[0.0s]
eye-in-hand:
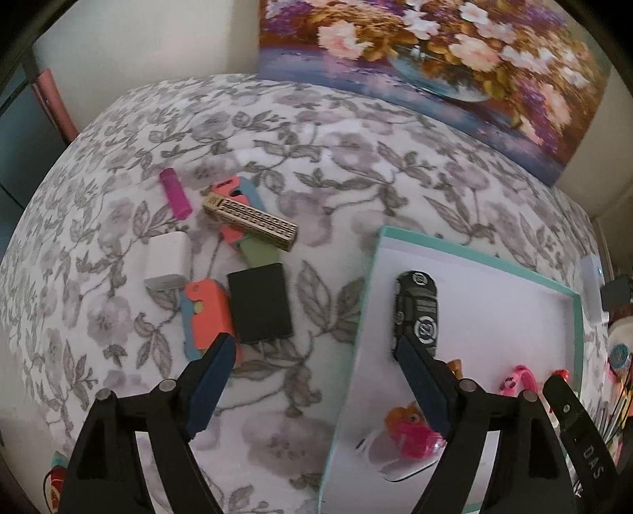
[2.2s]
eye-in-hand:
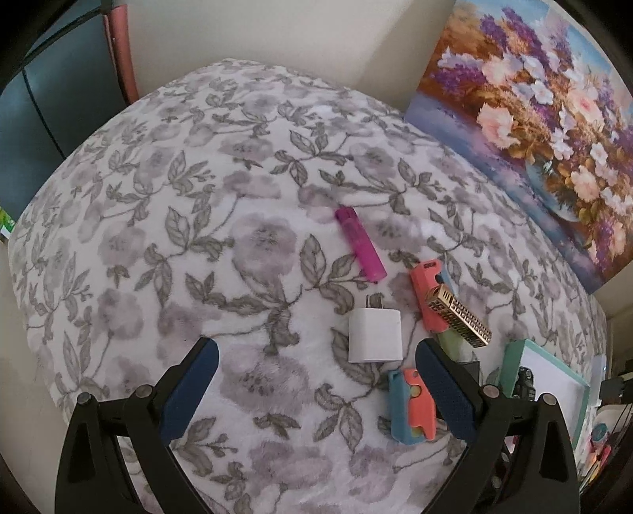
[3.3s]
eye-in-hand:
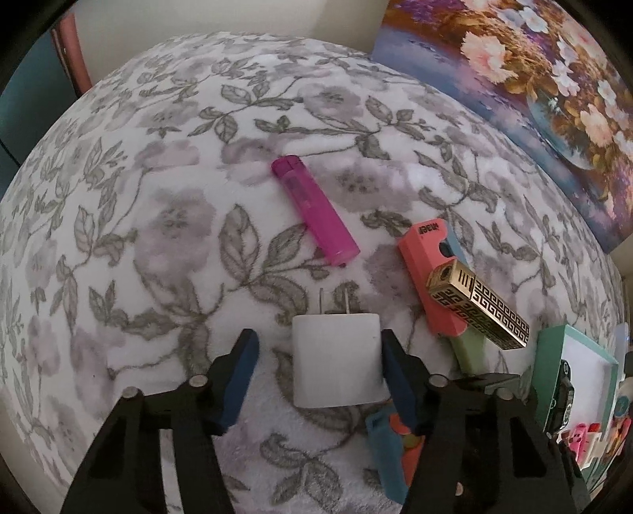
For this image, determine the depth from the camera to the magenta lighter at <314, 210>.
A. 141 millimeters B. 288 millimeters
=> A. 141 millimeters
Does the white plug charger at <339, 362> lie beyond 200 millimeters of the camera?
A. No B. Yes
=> A. No
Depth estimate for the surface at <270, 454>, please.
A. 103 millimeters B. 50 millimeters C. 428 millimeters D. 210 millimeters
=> A. 103 millimeters
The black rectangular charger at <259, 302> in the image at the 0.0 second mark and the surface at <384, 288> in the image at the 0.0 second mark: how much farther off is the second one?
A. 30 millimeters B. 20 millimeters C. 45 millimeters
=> A. 30 millimeters
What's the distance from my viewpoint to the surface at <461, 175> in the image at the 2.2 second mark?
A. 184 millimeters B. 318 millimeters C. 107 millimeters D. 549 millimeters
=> B. 318 millimeters
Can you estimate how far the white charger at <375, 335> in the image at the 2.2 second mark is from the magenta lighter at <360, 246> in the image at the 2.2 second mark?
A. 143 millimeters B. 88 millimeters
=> B. 88 millimeters
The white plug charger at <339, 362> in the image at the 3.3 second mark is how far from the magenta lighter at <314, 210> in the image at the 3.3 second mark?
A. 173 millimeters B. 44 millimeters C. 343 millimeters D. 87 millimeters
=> D. 87 millimeters
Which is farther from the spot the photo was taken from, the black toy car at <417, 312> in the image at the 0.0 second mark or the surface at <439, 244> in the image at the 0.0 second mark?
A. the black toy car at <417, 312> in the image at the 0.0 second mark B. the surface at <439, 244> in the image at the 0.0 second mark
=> B. the surface at <439, 244> in the image at the 0.0 second mark
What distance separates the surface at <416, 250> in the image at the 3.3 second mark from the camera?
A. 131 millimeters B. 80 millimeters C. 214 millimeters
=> A. 131 millimeters
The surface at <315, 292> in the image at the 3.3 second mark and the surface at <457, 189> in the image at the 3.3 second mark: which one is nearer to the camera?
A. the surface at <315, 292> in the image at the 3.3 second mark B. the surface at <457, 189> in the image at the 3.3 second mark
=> A. the surface at <315, 292> in the image at the 3.3 second mark
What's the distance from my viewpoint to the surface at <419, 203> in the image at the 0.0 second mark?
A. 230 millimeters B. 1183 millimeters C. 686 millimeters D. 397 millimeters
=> A. 230 millimeters
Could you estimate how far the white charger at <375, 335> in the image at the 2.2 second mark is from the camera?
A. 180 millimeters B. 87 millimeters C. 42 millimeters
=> A. 180 millimeters
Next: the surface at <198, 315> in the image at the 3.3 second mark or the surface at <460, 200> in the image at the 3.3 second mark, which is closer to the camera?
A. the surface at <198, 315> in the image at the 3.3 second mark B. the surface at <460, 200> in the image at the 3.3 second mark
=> A. the surface at <198, 315> in the image at the 3.3 second mark
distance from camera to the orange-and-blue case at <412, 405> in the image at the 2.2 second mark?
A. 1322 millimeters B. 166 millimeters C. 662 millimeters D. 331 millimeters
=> B. 166 millimeters
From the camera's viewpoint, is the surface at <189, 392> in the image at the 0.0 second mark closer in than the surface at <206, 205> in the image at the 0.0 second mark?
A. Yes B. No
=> A. Yes
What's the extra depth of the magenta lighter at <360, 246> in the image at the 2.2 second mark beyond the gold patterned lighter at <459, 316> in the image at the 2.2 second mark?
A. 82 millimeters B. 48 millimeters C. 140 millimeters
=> B. 48 millimeters
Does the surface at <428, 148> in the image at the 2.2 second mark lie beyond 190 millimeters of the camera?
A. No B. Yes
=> B. Yes
